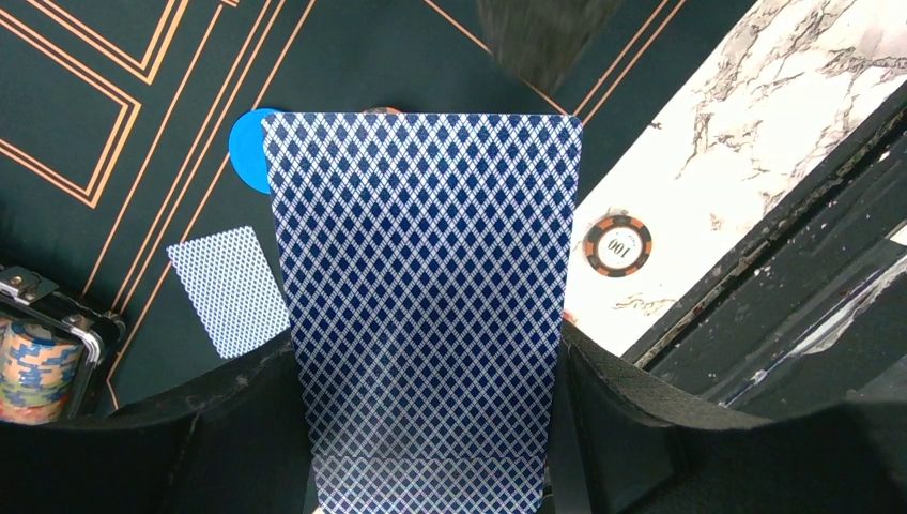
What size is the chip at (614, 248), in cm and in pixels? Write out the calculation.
Real span ~ 3.9 cm
Edges: (594, 269), (641, 222)
Span in the image = sqrt((641 - 594)**2 + (269 - 222)**2) = 66 px
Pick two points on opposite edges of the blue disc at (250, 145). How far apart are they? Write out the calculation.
Real span ~ 4.4 cm
Edges: (247, 185), (254, 110)
Span in the image = sqrt((254 - 247)**2 + (185 - 110)**2) = 75 px
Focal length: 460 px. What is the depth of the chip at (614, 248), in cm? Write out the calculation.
Distance = focal length * real span / span in the image = 460 * 3.9 / 66 = 27.2 cm
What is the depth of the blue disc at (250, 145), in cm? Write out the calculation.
Distance = focal length * real span / span in the image = 460 * 4.4 / 75 = 27.0 cm
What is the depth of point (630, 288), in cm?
30.4
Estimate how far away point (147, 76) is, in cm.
26.4
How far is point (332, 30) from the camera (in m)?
0.252
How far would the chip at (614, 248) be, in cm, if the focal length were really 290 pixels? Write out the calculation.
Distance = focal length * real span / span in the image = 290 * 3.9 / 66 = 17.1 cm
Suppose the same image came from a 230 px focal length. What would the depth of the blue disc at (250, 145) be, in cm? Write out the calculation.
Distance = focal length * real span / span in the image = 230 * 4.4 / 75 = 13.5 cm
